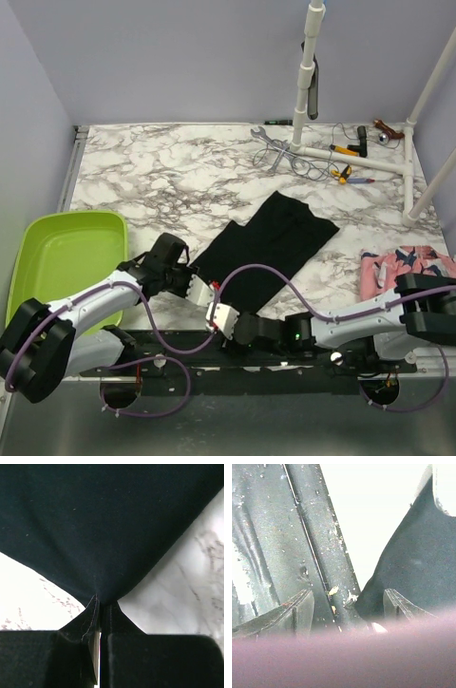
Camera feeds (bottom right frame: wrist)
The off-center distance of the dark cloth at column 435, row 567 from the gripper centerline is 3.3 inches to the right.
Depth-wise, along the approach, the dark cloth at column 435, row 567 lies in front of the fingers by 1.6 inches.
